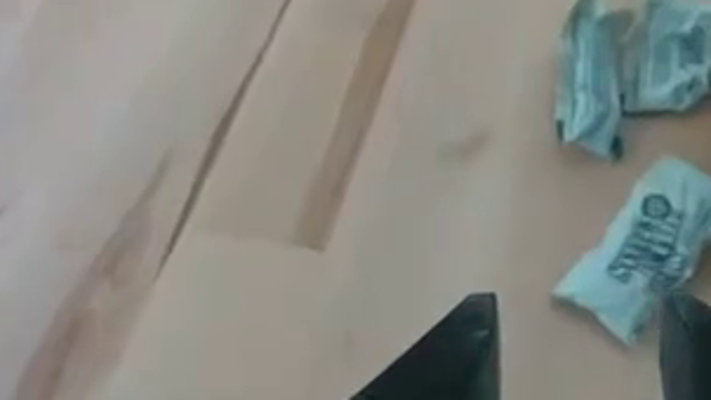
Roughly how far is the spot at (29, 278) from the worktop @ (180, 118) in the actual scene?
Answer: 6.3 centimetres
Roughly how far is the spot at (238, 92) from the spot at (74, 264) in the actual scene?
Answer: 7.1 centimetres
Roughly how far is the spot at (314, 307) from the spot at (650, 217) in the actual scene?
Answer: 9.6 centimetres
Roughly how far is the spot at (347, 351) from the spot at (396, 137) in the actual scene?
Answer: 7.0 centimetres
